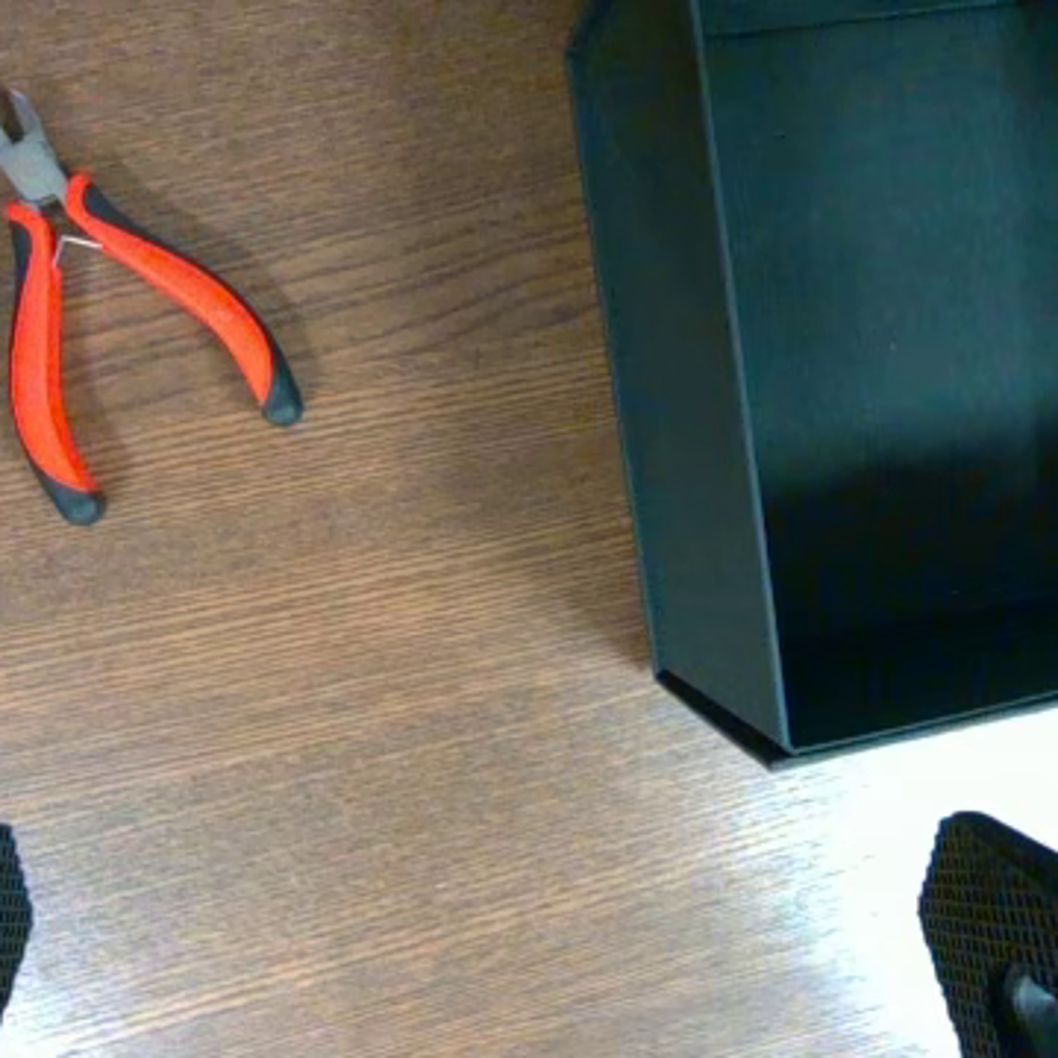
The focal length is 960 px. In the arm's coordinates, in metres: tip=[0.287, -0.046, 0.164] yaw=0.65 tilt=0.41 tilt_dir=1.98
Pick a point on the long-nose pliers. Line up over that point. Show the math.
Long-nose pliers: pixel (51, 189)
Spot straight below the gripper: (413, 610)
Error right in the image ≈ -0.093 m
Error up in the image ≈ 0.109 m
Image right, in the arm's axes = (cos(yaw), sin(yaw)) = (cos(0.65), sin(0.65)) = (0.796, 0.605)
Image up, in the arm's axes = (-sin(yaw), cos(yaw)) = (-0.605, 0.796)
Move = error right × image right + error up × image up = -0.093 × (0.796, 0.605) + 0.109 × (-0.605, 0.796) = (-0.140, 0.030) m
New position = tip + move = (0.287, -0.046) + (-0.140, 0.030) = (0.147, -0.016) m
Length of the move = √((-0.140)² + 0.030²) = 0.143 m
Already lined up (within 0.02 m)? 0.143 ≥ 0.02, so no
